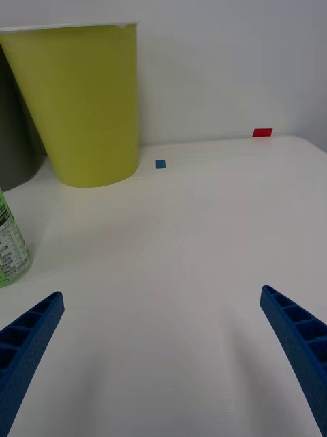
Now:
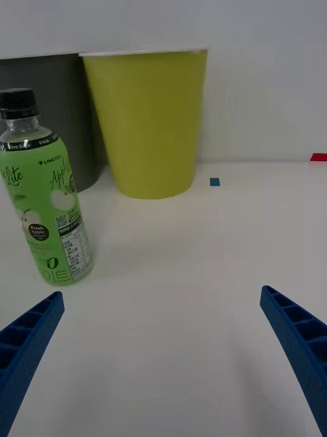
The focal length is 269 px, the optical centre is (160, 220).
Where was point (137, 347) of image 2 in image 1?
[80, 341]
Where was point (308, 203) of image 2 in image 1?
[250, 177]
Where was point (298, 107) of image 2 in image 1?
[235, 84]
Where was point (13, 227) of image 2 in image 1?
out of view
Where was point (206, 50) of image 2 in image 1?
[134, 25]
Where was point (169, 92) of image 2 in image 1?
[98, 71]
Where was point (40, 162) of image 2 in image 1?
out of view
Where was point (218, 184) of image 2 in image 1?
[164, 166]
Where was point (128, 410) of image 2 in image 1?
[71, 408]
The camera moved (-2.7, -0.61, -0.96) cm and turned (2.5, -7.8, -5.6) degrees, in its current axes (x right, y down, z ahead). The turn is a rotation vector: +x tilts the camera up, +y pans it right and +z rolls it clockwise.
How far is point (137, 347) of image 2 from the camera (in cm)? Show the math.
In image 1: (80, 341)
Lens distortion: small
With the camera's turn undone = (80, 341) rotated by (-2.5, 7.8, 5.6) degrees = (106, 344)
Disparity in x = 106 - 137 = -31 px
Pixels from centre = 106 - 160 = -54 px
Depth = (focal length * move right - pixels from centre * move ahead) / disparity = (269 * (-2.7) - (-54) * (-0.96)) / (-31) = (-726.3 - 51.84) / (-31) = -778.14 / (-31) = 25.1 cm
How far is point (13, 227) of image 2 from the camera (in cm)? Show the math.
In image 1: out of view, so can't triangulate
Depth by eye: about 42.1 cm
